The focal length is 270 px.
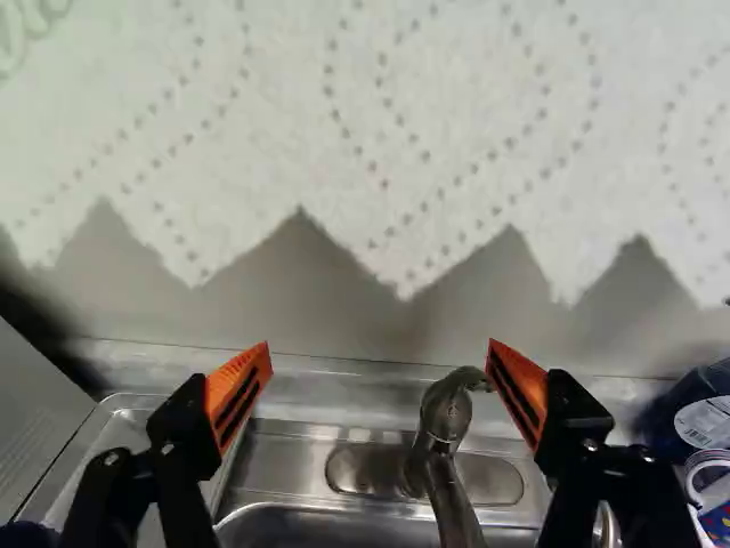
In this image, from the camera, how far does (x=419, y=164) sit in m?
0.225

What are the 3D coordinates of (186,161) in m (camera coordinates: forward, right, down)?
(0.234, -0.163, -0.107)

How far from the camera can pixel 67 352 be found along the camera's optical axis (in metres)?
0.397

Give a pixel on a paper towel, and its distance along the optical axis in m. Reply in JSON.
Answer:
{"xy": [378, 136], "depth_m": 0.214}

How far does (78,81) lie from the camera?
0.197 m

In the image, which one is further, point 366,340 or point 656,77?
point 366,340

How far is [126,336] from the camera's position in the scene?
1.307 feet

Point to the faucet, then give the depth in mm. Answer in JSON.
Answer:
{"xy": [441, 428], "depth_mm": 257}

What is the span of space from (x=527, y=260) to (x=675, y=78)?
0.164 metres

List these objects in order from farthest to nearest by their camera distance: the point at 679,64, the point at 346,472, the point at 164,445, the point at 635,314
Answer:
the point at 346,472, the point at 635,314, the point at 679,64, the point at 164,445

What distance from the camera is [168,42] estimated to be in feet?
0.596

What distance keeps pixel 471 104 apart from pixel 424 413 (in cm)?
26.8

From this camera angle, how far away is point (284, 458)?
0.383 m

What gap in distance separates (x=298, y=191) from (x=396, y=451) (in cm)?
36.3

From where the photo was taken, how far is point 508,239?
0.263 m

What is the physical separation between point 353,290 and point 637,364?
408 mm

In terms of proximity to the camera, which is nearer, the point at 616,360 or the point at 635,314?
the point at 635,314

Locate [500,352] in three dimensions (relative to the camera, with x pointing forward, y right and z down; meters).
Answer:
(0.160, 0.073, 0.039)

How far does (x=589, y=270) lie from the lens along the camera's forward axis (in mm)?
281
